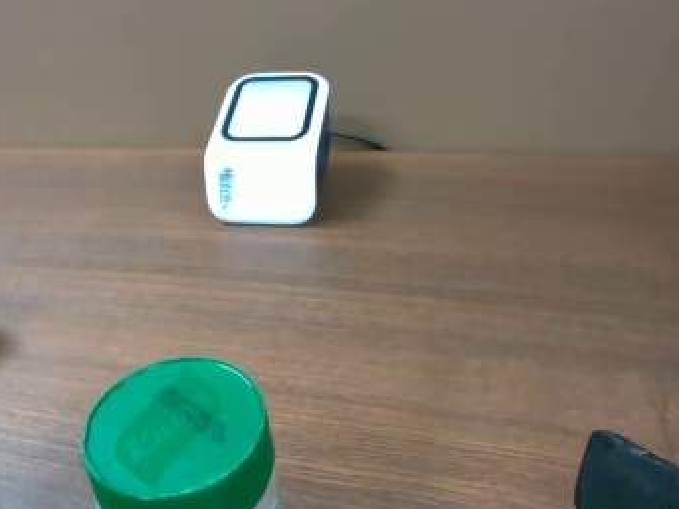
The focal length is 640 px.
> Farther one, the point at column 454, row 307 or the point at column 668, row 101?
The point at column 668, row 101 sits farther back.
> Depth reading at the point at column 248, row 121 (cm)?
Somewhere near 52.4 centimeters.
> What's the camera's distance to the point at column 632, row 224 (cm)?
About 49.6 centimeters.
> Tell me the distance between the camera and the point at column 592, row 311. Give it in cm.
Approximately 40.9 centimeters.
